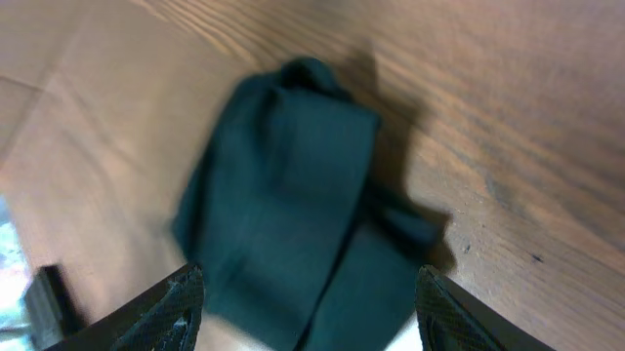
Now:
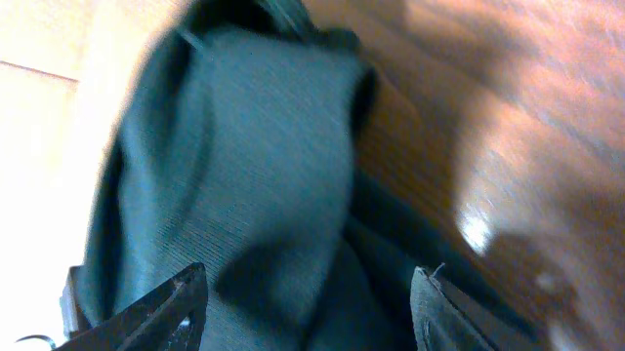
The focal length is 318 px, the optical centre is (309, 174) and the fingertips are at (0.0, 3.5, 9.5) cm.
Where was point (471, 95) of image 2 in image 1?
[409, 130]
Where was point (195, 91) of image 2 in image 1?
[278, 117]
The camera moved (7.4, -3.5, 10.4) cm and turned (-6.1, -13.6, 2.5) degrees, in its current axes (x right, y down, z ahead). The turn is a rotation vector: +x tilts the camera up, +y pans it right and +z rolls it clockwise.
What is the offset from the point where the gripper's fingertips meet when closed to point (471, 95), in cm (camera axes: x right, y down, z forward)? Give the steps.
Same point in image 1: (409, 130)
Lens distortion: small
With the camera's turn undone = (409, 130) rotated by (6.1, 13.6, -2.5) degrees = (501, 81)
Parallax in x = 501 - 471 = 30 px
Pixels from centre = 501 - 309 = 192 px
Depth = (focal length * move right - pixels from centre * move ahead) / parallax = (318 * 7.4 - 192 * 10.4) / 30 = (2353.2 - 1996.8) / 30 = 356.4 / 30 = 11.9 cm
Right of the camera = (x - centre x) * depth / focal length = (471 - 309) * 11.9 / 318 = 6.1 cm
Down from the camera = (y - centre y) * depth / focal length = (95 - 174) * 11.9 / 318 = -3.0 cm
Offset = (right, down, depth) - fingertips = (6.1, -3.0, 11.9) - (0.0, 3.5, 9.5) = (6.1, -6.5, 2.4) cm
Between the fingers? no
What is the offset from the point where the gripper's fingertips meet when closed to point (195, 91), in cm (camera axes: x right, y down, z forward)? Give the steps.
Same point in image 1: (278, 117)
Lens distortion: small
With the camera's turn undone = (278, 117) rotated by (6.1, 13.6, -2.5) degrees = (351, 81)
Parallax in x = 351 - 195 = 156 px
Pixels from centre = 351 - 309 = 42 px
Depth = (focal length * move right - pixels from centre * move ahead) / parallax = (318 * 7.4 - 42 * 10.4) / 156 = (2353.2 - 436.8) / 156 = 1916.4 / 156 = 12.3 cm
Right of the camera = (x - centre x) * depth / focal length = (195 - 309) * 12.3 / 318 = -4.4 cm
Down from the camera = (y - centre y) * depth / focal length = (91 - 174) * 12.3 / 318 = -3.2 cm
Offset = (right, down, depth) - fingertips = (-4.4, -3.2, 12.3) - (0.0, 3.5, 9.5) = (-4.4, -6.7, 2.8) cm
Between the fingers? no
